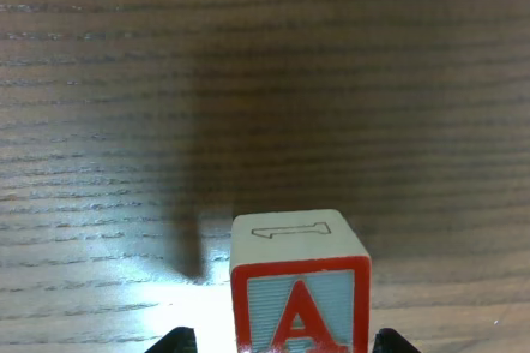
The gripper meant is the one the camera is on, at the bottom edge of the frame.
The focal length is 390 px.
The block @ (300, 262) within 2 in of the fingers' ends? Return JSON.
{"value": true}
